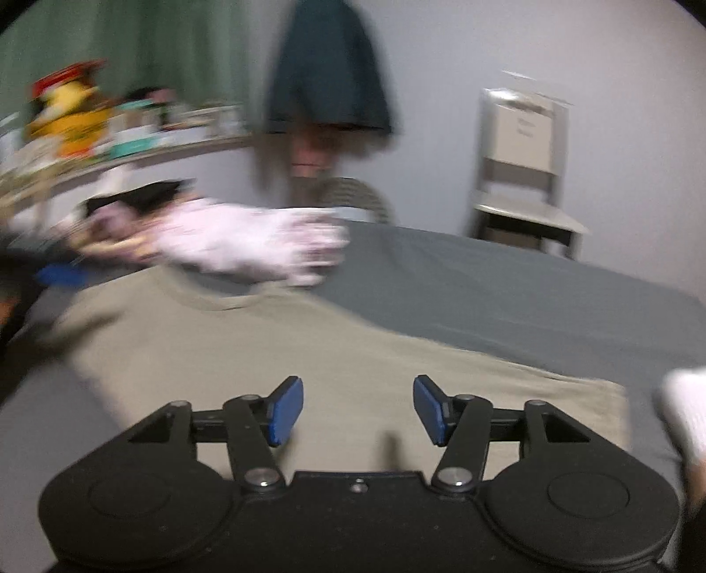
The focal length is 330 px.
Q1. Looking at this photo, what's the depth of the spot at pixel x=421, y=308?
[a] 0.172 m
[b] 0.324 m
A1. [b]

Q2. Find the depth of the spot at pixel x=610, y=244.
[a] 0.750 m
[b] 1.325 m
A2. [b]

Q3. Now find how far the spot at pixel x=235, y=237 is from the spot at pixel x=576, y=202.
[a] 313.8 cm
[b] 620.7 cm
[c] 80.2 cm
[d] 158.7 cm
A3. [d]

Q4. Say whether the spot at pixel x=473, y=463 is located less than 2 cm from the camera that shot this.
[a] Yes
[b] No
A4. [b]

